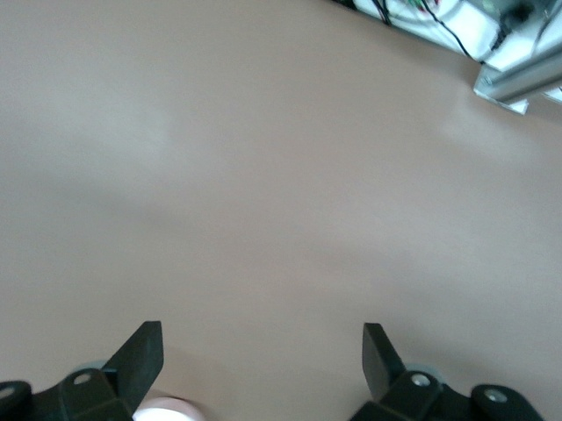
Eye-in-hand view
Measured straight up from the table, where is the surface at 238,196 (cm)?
0.0 cm
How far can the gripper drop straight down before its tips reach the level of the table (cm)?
30.6 cm
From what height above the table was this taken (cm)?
46.7 cm
